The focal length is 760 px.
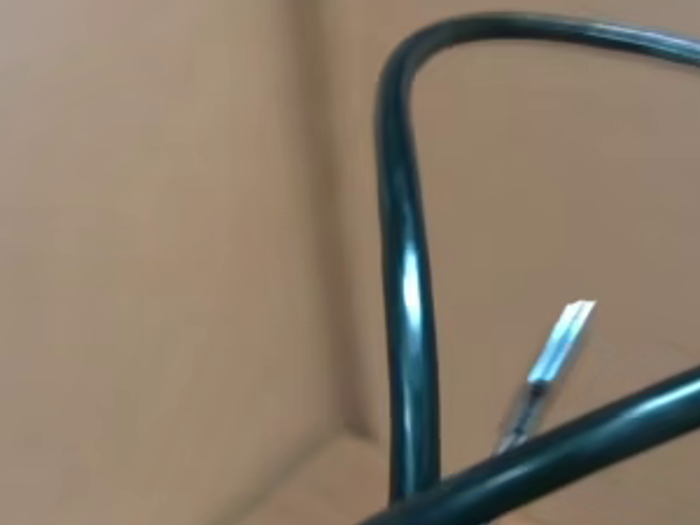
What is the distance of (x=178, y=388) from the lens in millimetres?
739

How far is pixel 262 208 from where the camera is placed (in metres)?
0.76

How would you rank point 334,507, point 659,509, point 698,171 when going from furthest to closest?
point 334,507, point 659,509, point 698,171

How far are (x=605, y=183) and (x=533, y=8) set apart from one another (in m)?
0.14

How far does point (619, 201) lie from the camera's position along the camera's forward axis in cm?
57.3

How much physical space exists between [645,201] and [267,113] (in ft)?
1.17

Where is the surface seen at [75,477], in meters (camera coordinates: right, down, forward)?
(-0.240, 0.190, 0.679)

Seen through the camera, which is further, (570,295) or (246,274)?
(246,274)

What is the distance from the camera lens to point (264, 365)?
82.2 centimetres

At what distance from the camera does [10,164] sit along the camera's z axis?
56.5 cm

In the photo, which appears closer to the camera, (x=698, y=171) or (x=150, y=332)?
(x=698, y=171)

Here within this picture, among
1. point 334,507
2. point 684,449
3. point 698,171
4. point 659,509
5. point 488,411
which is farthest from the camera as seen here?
point 334,507

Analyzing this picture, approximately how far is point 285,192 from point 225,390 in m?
0.21

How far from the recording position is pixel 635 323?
605 mm

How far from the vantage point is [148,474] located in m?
0.74

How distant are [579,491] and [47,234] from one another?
53.2cm

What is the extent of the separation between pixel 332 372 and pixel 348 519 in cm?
17.8

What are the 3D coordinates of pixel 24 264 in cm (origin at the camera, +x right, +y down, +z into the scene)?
(-24.3, 0.3, 59.2)

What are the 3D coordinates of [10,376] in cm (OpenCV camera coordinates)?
(-26.2, 9.0, 60.6)

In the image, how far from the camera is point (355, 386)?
3.008 ft

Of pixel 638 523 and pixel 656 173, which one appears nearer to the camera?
pixel 656 173

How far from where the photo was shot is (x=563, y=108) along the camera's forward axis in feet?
1.88

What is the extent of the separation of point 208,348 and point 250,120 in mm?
224
